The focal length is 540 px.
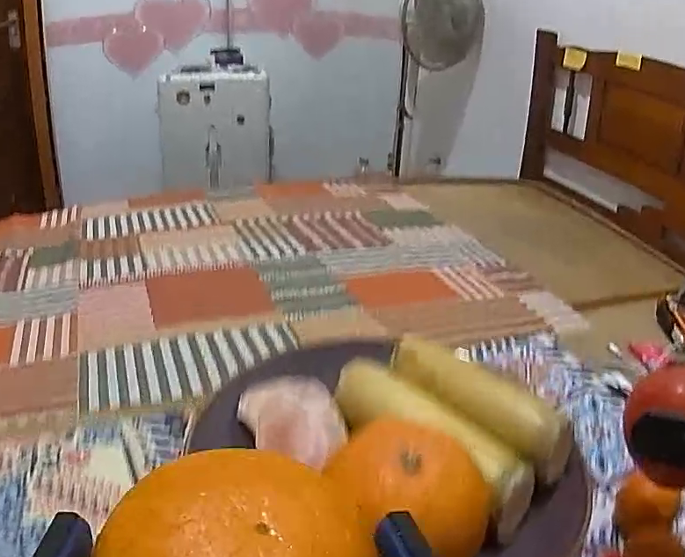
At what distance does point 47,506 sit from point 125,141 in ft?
6.408

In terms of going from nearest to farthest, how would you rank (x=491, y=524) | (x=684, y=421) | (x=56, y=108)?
(x=684, y=421) → (x=491, y=524) → (x=56, y=108)

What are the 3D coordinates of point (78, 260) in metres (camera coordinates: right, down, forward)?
(-0.476, -0.047, 0.909)

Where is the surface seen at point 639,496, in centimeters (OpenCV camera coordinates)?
(15.4, 9.7, 22.5)

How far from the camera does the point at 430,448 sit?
0.187 m

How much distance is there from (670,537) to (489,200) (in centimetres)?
132.5

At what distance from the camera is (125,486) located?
236mm

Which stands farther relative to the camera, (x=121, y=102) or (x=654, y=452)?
(x=121, y=102)

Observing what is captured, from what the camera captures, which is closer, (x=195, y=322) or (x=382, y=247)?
(x=195, y=322)

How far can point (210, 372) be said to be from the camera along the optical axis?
63.7 cm

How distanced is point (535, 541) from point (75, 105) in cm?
206.4

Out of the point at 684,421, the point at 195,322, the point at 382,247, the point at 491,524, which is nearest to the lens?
the point at 684,421

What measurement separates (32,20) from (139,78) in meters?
0.474

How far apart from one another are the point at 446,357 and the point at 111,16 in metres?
1.973

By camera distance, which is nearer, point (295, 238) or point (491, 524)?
point (491, 524)

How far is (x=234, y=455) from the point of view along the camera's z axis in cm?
10.8

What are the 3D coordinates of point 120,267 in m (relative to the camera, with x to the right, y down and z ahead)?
(-0.382, -0.027, 0.888)

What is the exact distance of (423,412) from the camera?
245mm

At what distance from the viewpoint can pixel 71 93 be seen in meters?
1.768

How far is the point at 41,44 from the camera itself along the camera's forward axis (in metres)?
1.606

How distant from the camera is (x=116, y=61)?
70.65 inches

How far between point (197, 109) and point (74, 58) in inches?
23.16

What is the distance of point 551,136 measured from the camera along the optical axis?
5.384 ft
